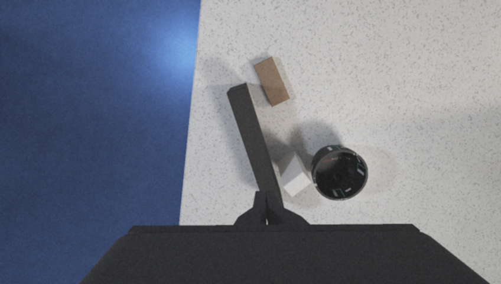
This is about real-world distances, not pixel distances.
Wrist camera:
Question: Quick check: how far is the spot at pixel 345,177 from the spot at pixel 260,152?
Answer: 12.9 cm

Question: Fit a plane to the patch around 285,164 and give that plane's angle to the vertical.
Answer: 0 deg

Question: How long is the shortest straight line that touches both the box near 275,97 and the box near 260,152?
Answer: 1.6 cm

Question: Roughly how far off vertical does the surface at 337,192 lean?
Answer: 6 deg

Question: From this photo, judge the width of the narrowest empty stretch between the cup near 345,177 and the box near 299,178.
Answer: 0.6 cm

